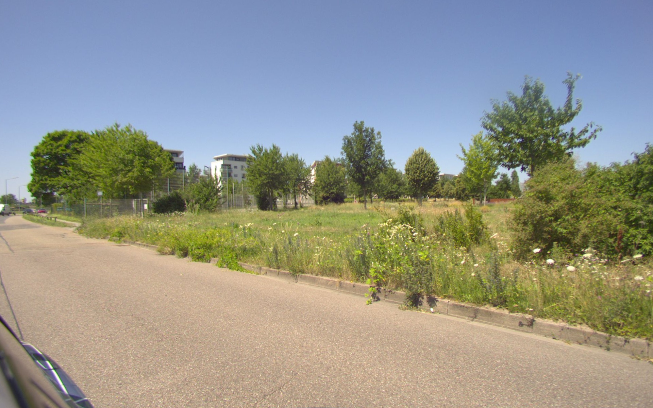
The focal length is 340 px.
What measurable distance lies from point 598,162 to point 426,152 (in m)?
39.1

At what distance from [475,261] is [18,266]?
36.4 ft

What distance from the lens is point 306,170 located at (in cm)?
6102

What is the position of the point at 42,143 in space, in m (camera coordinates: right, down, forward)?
(-44.51, -9.19, 54.06)

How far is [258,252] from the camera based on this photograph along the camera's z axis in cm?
821

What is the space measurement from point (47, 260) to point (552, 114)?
16.5 meters

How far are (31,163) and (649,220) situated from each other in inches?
2794

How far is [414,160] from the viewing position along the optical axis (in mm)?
44913

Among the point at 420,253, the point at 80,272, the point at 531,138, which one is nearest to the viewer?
the point at 420,253

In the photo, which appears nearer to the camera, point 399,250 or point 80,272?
point 399,250

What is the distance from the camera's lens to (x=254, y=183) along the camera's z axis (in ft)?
148

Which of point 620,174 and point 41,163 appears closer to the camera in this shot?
point 620,174

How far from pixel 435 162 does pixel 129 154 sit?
36203 millimetres

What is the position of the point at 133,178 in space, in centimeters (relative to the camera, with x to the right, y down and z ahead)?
(-1395, -175, 2512)

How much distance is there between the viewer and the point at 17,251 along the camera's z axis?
1185 cm

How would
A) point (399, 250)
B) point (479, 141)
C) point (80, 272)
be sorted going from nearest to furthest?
point (399, 250)
point (80, 272)
point (479, 141)

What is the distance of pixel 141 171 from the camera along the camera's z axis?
25.8 m

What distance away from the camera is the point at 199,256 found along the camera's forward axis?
942 centimetres

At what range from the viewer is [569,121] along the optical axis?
11288mm

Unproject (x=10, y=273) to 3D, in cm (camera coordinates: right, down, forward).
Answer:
(-716, 158, 782)

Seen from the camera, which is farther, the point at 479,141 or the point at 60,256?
the point at 479,141

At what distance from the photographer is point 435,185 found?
4543cm

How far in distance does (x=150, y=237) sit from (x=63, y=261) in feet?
11.3
